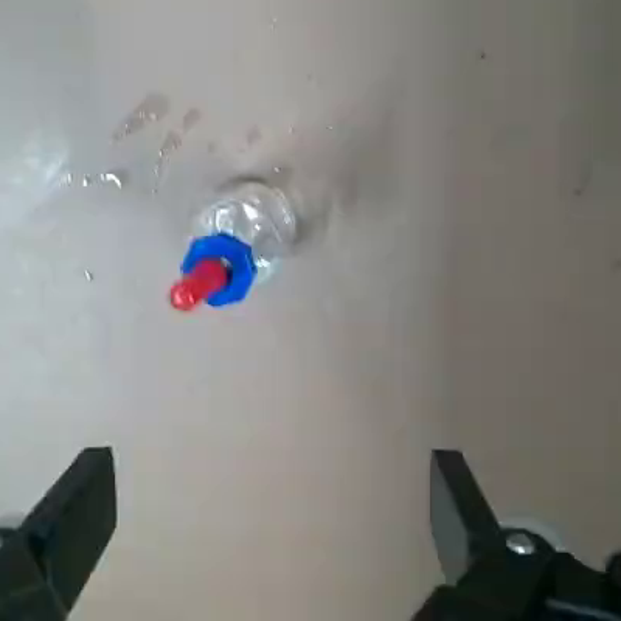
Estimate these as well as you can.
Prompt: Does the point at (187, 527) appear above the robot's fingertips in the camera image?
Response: No.

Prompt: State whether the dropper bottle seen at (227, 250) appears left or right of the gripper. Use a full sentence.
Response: To bring the tool in line with the dropper bottle seen at (227, 250), nudge it left.

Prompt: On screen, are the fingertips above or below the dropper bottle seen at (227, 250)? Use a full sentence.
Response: The fingertips appear below the dropper bottle seen at (227, 250) in the photo.

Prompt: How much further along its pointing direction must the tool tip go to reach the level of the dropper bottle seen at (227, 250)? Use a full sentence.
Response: The gripper's remaining advance to be level with the dropper bottle seen at (227, 250) is 0.135 meters.

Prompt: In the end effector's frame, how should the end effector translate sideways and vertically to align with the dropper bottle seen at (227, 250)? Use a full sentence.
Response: It's 0.031 meters left and 0.039 meters up in the gripper's frame.

